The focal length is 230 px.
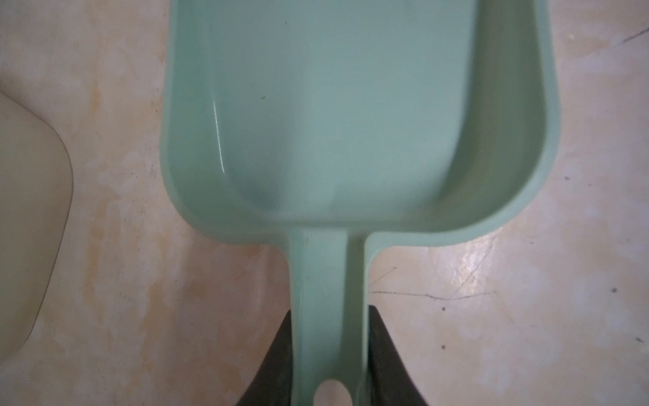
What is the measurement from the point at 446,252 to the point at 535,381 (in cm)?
6.7

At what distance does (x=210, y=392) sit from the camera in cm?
13.5

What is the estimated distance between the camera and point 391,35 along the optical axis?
0.352 ft

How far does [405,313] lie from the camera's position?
113 millimetres

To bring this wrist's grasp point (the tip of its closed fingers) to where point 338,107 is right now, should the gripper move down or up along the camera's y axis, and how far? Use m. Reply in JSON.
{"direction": "up", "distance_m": 0.091}

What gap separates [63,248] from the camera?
0.494ft

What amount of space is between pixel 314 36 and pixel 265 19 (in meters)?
0.028

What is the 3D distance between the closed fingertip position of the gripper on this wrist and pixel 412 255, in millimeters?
51

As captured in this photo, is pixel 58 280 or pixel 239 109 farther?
pixel 58 280

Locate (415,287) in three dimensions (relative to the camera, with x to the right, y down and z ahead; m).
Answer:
(0.043, 0.043, 0.111)

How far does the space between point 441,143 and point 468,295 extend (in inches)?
2.68

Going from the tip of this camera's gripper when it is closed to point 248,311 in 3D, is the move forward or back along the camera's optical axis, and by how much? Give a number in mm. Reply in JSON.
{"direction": "forward", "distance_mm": 34}

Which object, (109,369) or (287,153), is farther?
(109,369)

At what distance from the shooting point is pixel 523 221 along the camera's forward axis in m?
0.102

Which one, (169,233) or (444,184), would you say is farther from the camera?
(169,233)

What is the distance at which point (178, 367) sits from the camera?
138mm

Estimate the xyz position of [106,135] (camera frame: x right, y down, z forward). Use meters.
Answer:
(-0.138, -0.034, 0.141)

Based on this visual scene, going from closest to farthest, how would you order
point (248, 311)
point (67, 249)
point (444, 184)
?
point (444, 184) < point (248, 311) < point (67, 249)

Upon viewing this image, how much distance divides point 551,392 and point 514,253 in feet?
0.202

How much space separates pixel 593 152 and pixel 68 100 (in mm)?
286

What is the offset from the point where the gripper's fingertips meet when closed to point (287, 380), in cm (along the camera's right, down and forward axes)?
(-1.1, 0.1, -2.7)

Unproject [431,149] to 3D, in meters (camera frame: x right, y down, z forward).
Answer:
(0.048, -0.020, 0.105)

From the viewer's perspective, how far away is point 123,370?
14.6 cm

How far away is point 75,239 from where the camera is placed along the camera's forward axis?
0.488 ft

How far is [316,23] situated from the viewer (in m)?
0.113

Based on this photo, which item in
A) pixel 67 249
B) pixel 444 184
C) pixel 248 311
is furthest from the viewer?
pixel 67 249

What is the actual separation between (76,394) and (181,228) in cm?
13.8
